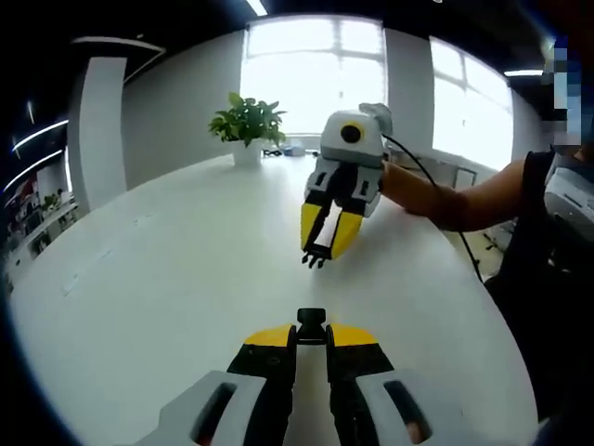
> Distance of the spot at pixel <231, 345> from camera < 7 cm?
No
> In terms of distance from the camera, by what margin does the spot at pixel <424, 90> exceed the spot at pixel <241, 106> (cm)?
85.2 cm
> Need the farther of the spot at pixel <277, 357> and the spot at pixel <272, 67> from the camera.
The spot at pixel <272, 67>
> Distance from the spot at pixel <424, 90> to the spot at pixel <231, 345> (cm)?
272.9 cm
